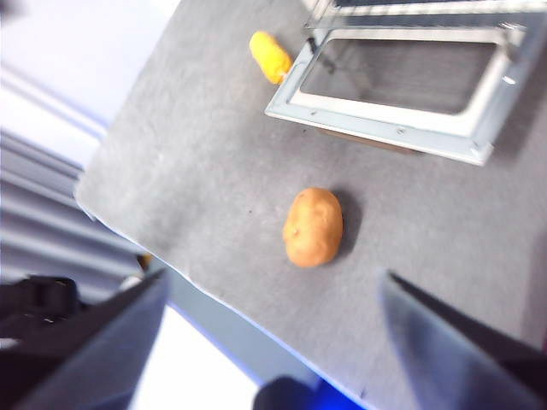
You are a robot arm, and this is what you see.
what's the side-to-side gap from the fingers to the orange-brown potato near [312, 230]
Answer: right by 3 cm
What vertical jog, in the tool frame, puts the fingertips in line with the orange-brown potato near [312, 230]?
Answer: down by 10 cm
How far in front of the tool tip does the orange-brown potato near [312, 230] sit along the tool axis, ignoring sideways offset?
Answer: 25 cm
